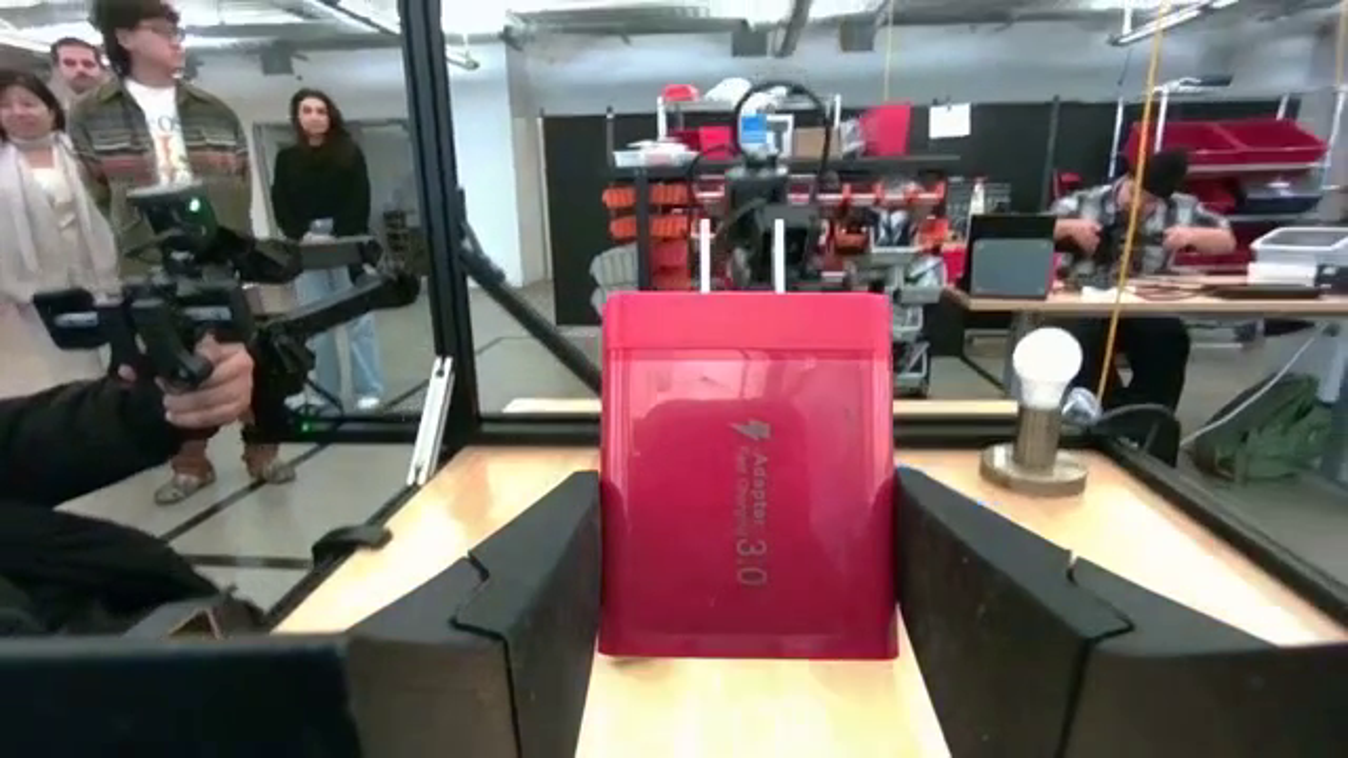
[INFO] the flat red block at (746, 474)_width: 42 mm
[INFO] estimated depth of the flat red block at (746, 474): 97 mm
